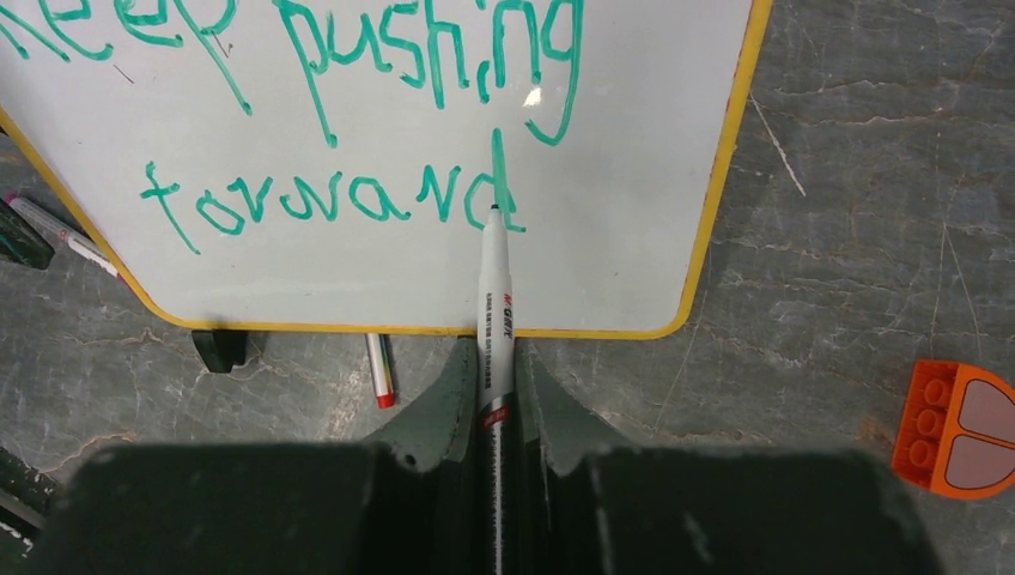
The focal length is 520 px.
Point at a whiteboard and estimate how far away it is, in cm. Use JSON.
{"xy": [280, 144], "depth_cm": 21.5}
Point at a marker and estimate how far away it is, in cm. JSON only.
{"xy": [375, 340], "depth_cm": 30.2}
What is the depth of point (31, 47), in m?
0.192
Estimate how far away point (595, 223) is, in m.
0.226
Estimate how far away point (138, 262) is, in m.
0.272
